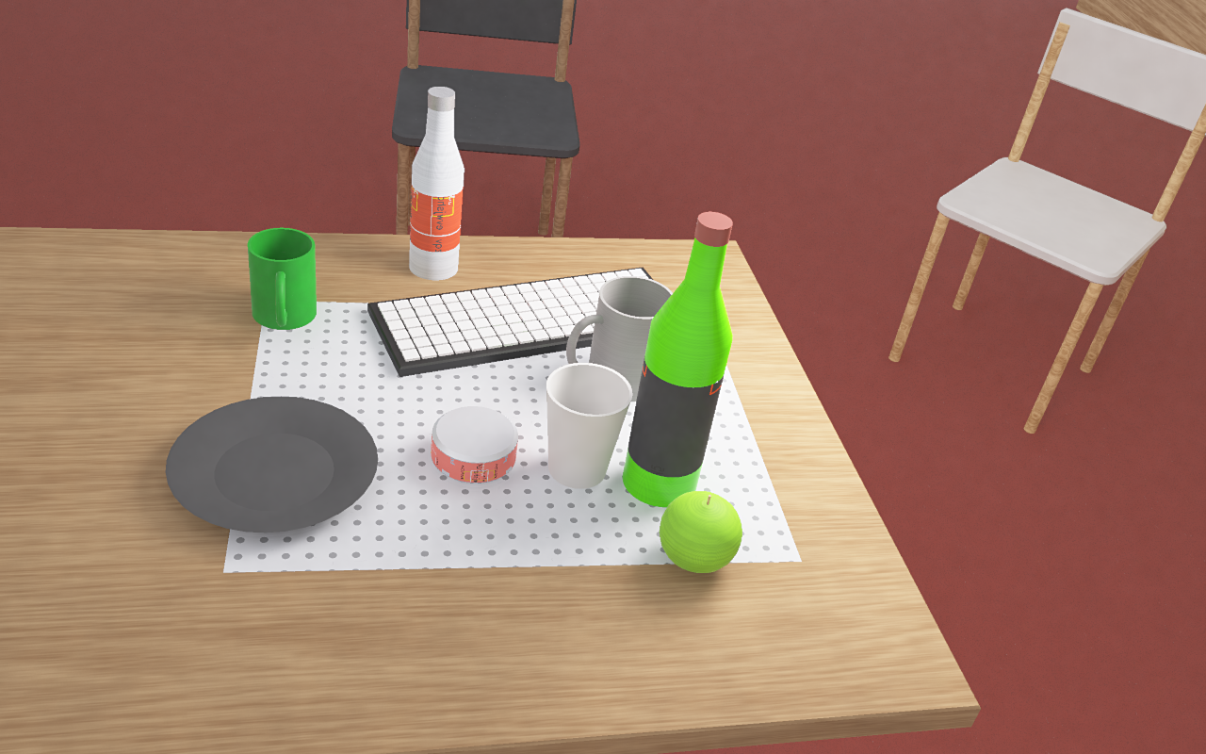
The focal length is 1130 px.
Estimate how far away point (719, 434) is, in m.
1.22
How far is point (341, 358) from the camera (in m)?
1.24
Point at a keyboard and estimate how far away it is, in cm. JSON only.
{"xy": [488, 322], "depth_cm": 130.0}
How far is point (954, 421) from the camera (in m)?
2.77
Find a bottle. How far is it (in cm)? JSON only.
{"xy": [681, 375], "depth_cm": 101.9}
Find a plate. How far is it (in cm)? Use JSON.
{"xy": [271, 464], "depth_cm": 108.8}
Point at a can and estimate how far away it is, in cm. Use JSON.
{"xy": [474, 444], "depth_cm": 110.1}
